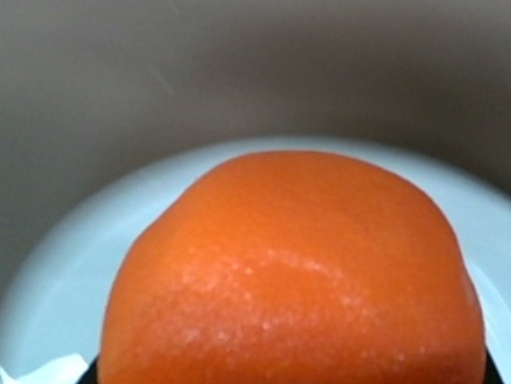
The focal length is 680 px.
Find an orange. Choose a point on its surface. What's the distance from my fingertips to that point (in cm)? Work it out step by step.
Where the fingertips would meet: pixel (298, 352), depth ≈ 16.4 cm
Orange: pixel (293, 349), depth ≈ 10.8 cm
Ahead = object depth − fingertip depth = 10.8 − 16.4 = -5.6 cm
Right of the fingertips ≈ 0.3 cm
Down from the fingertips ≈ -2.2 cm
Total distance = √(ahead² + right² + down²) = √((-5.6)² + 0.3² + (-2.2)²) = 6.0 cm
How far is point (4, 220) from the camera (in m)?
0.254
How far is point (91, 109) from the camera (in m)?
0.239
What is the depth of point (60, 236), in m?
0.257
